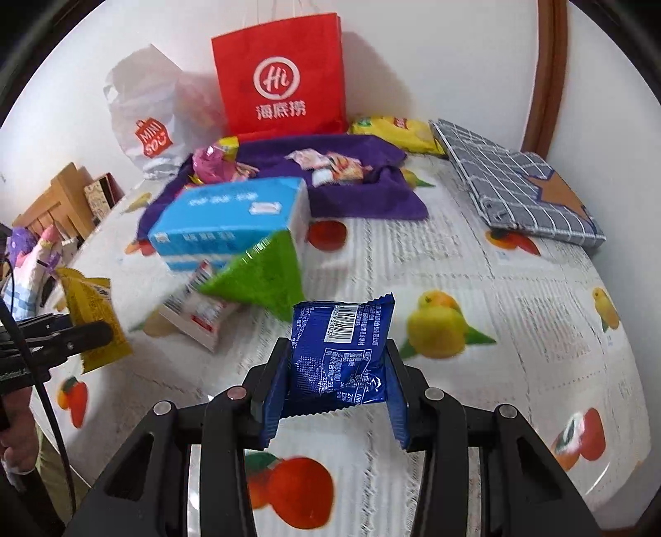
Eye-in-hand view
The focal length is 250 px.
### Estimate the camera's range to the red paper bag at column 285, row 79. No need to be exact. Don't use digits.
Three hundred twenty-six millimetres

### Of the green triangular snack bag at column 265, row 277 and the purple towel at column 364, row 198, which sits deeper in the scene?
The purple towel

### Give me the depth of the folded grey checked cloth at column 517, row 186. No need to be exact. Don't use digits.
Three hundred eight millimetres

### From the camera, how far is the spot at pixel column 448, row 78? No need to be exact. Don't use digits.
Three hundred seventy-two millimetres

### How much farther into the scene does the spot at pixel column 252, row 128 lie than the fruit-print tablecloth at column 537, row 331? No need to be exact. Don't use digits.
Two hundred thirty-one millimetres

### Find which of the yellow chip bag at column 397, row 132 and the blue snack packet at column 343, row 351 lies farther from the camera.
The yellow chip bag

